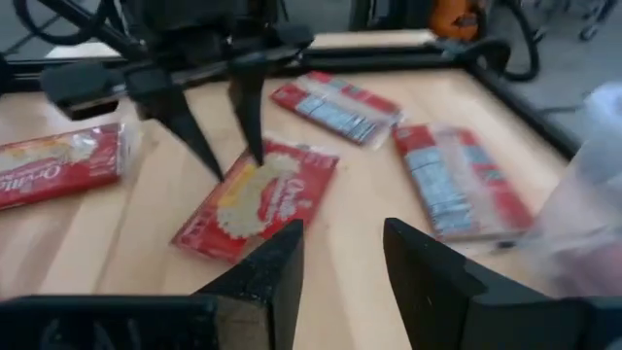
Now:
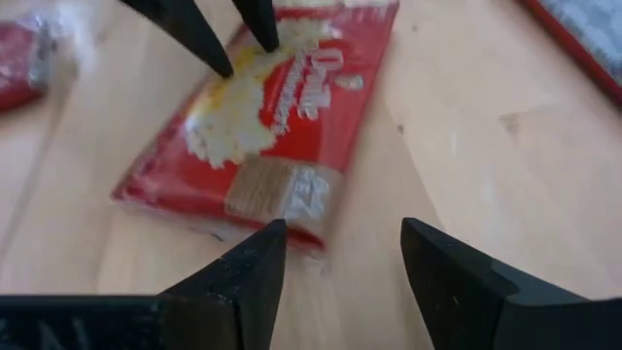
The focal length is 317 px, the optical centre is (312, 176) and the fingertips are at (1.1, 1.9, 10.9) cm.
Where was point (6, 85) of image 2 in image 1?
[106, 173]
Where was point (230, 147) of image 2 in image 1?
[241, 228]
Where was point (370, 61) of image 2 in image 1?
[318, 193]
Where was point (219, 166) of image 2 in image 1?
[234, 238]
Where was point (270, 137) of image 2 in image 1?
[262, 226]
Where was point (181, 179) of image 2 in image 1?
[212, 241]
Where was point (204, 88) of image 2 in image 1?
[224, 192]
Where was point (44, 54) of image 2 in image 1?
[124, 154]
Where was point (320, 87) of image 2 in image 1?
[290, 203]
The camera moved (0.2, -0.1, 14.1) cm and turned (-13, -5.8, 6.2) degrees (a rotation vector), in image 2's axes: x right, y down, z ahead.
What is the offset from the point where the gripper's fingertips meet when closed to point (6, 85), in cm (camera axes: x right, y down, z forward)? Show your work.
Same point in image 1: (106, 173)
Lens distortion: small
With the camera's turn undone = (106, 173) rotated by (13, 5.8, -6.2) degrees = (143, 122)
Shift in x = 143 − 6 = 137 px
Pixels from centre = 143 − 312 = -169 px
Depth = (focal length × move right − pixels from centre × move ahead) / shift = (317 × 0.2 − (-169) × 14.1) / 137 = (63.4 − (-2382.9)) / 137 = 2446.3 / 137 = 17.9 cm
Right of the camera ≈ -17.5 cm
Down from the camera ≈ -5.2 cm
From the fingertips = (right, down, depth) − fingertips = (-17.5, -5.2, 17.9) − (1.1, 1.9, 10.9) = (-18.6, -7.1, 7.0) cm
Between the fingers? no
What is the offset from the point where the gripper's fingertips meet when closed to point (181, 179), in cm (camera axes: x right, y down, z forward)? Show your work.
Same point in image 1: (212, 241)
Lens distortion: small
With the camera's turn undone = (212, 241) rotated by (13, 5.8, -6.2) degrees = (252, 176)
Shift in x = 252 − 181 = 71 px
Pixels from centre = 252 − 312 = -60 px
Depth = (focal length × move right − pixels from centre × move ahead) / shift = (317 × 0.2 − (-60) × 14.1) / 71 = (63.4 − (-846)) / 71 = 909.4 / 71 = 12.8 cm
Right of the camera = (x − centre x) × depth / focal length = (181 − 312) × 12.8 / 317 = -5.3 cm
Down from the camera = (y − centre y) × depth / focal length = (179 − 176) × 12.8 / 317 = 0.1 cm
From the fingertips = (right, down, depth) − fingertips = (-5.3, 0.1, 12.8) − (1.1, 1.9, 10.9) = (-6.4, -1.8, 1.9) cm
Between the fingers? no
